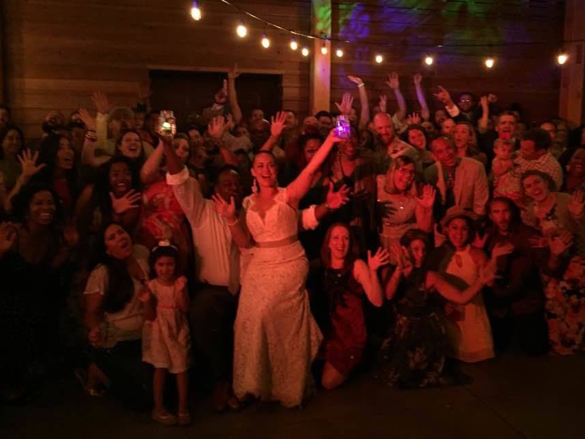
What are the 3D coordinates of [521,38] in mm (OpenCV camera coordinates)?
(3838, -3028, 9333)

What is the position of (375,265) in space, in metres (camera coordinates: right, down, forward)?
(0.59, 0.33, 3.96)

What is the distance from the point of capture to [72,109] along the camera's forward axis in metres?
7.72

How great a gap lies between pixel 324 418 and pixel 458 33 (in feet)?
24.0

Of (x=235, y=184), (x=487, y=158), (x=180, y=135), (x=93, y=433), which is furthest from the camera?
(x=487, y=158)

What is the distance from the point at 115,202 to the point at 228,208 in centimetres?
103

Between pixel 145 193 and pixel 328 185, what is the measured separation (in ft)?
5.07

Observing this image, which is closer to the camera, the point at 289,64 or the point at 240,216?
the point at 240,216

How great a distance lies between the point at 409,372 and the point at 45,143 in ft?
12.1

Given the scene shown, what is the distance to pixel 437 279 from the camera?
4.31 metres

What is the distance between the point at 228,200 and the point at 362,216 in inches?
51.2

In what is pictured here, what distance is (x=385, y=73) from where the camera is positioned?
8.73m

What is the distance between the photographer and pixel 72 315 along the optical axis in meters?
4.42

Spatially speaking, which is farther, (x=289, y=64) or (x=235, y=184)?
(x=289, y=64)

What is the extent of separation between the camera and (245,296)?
3.90 meters

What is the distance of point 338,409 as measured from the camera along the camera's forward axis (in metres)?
3.82

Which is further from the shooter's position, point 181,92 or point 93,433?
point 181,92

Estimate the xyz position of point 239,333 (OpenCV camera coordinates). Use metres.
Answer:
(-0.37, 0.79, 3.88)

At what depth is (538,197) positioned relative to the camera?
4.80 meters

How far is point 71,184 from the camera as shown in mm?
5017

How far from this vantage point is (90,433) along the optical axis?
3535 mm

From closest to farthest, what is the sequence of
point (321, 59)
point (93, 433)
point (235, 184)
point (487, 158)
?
point (93, 433) < point (235, 184) < point (487, 158) < point (321, 59)

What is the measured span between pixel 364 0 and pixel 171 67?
3125mm
